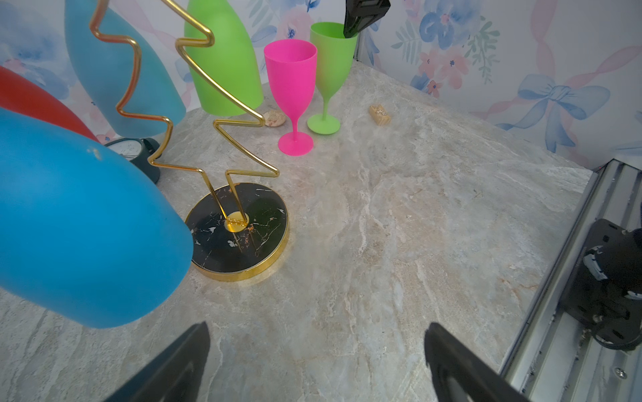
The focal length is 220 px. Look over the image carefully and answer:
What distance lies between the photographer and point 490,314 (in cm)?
28.7

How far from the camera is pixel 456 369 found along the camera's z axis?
0.073m

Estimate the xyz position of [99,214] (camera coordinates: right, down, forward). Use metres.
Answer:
(-0.102, 0.003, 0.106)

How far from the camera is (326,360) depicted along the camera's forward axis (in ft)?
0.837

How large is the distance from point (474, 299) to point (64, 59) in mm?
754

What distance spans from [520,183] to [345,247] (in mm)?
366

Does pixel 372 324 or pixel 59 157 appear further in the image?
pixel 372 324

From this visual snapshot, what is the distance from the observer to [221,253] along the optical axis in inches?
12.10

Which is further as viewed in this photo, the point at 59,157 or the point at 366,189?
the point at 366,189

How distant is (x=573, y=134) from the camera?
495 mm

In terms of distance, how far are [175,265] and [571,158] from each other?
2.574 feet

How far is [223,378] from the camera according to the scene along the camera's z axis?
0.798ft

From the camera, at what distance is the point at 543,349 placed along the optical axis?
0.266 metres

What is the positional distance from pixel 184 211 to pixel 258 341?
0.760 feet

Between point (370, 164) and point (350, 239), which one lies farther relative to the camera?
point (370, 164)

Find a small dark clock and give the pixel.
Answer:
(132, 153)

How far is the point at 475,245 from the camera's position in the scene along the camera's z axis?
1.135 feet

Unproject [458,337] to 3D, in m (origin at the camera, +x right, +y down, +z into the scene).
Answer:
(0.172, 0.147, 0.271)
